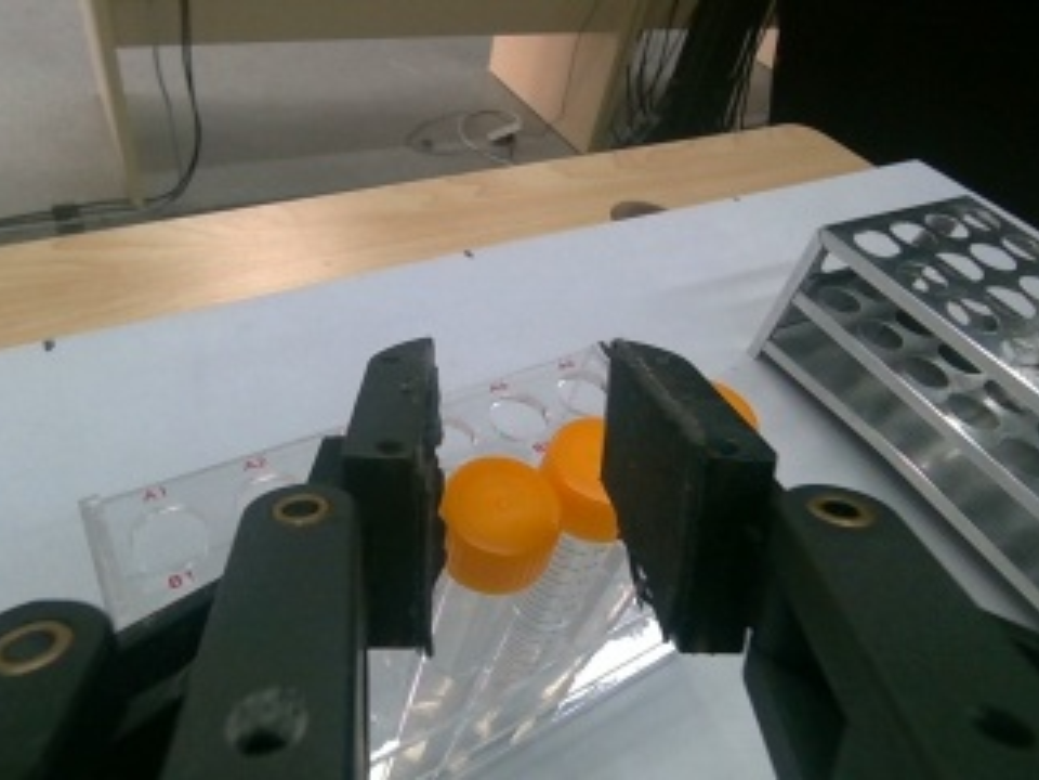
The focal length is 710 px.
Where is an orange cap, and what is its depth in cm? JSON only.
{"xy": [501, 511], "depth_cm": 9.9}
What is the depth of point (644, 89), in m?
1.725
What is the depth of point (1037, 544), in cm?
25.2
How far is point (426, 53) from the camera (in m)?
2.231
